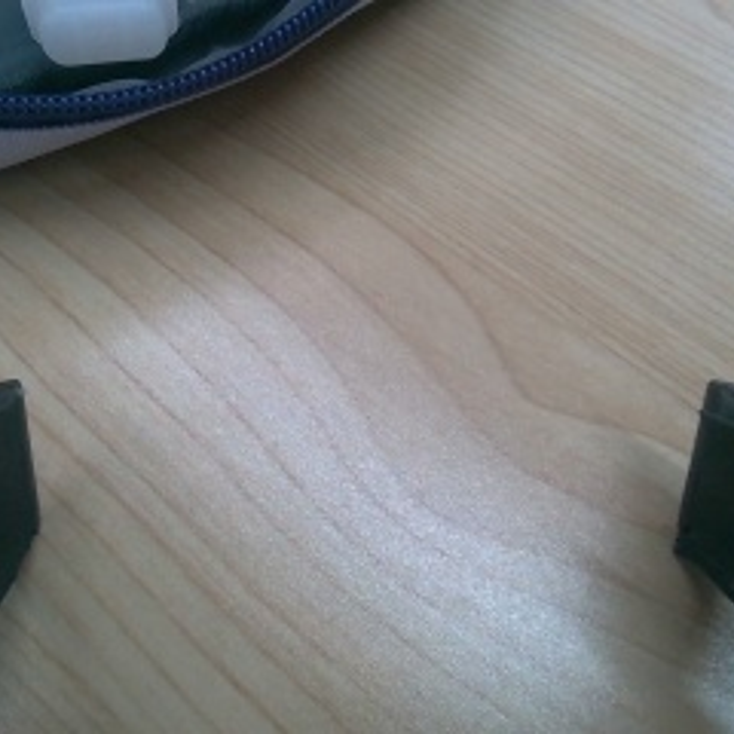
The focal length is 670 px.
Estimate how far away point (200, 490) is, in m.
0.098
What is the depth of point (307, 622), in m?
0.090
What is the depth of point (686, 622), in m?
0.089
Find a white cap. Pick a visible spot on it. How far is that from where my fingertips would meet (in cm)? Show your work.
Where the fingertips would meet: at (351, 405), depth ≈ 11.2 cm
White cap: at (90, 32), depth ≈ 10.7 cm
Ahead = object depth - fingertip depth = 10.7 - 11.2 = -0.5 cm
Right of the fingertips ≈ -4.3 cm
Down from the fingertips ≈ -6.1 cm
Straight-line distance = √(ahead² + right² + down²) = √((-0.5)² + (-4.3)² + (-6.1)²) = 7.5 cm
